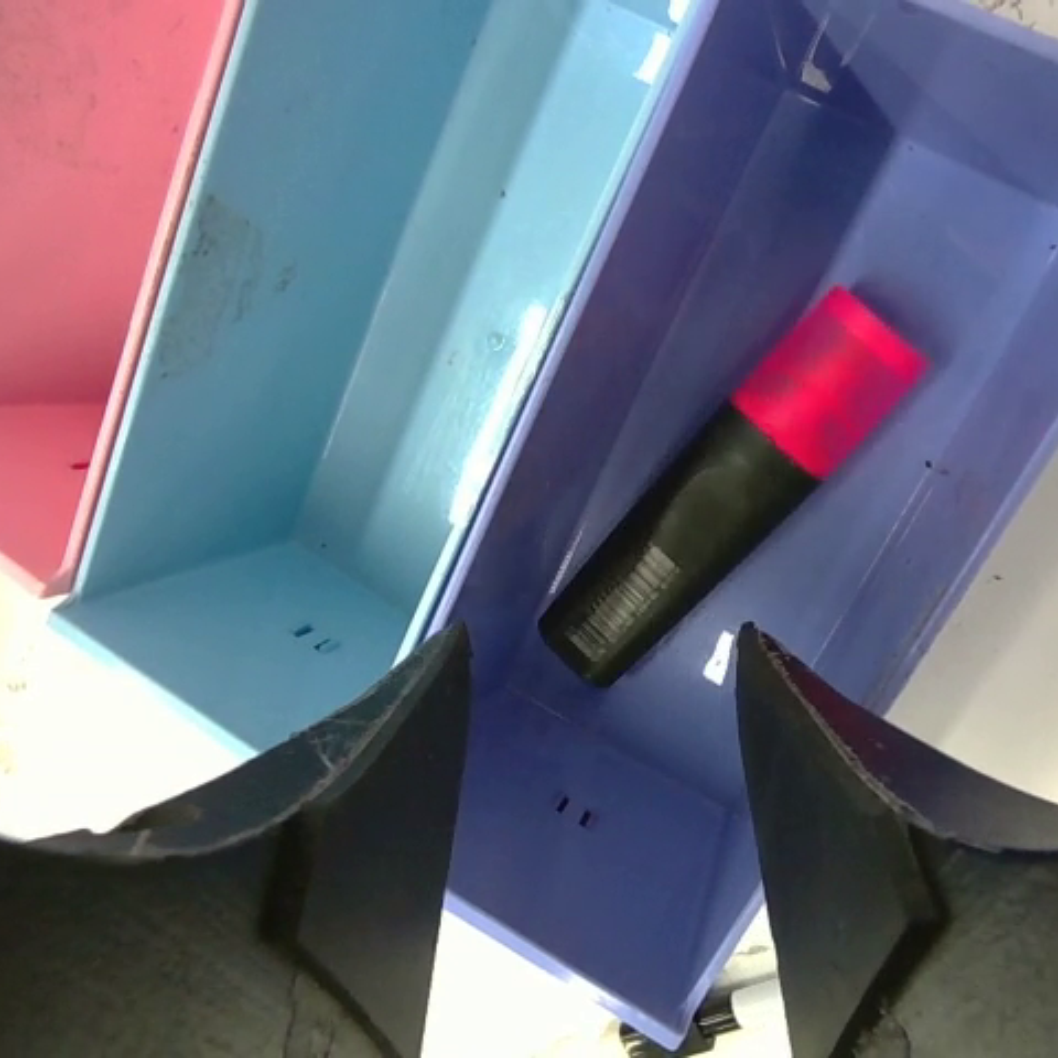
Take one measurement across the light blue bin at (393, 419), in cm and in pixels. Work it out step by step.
Actual size ≈ 14.7 cm
Opposite edges: (219, 112), (961, 588)
Apparent size = √((961 - 219)² + (588 - 112)²) = 882 px
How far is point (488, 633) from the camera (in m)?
0.186
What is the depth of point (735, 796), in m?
0.217
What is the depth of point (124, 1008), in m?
0.049
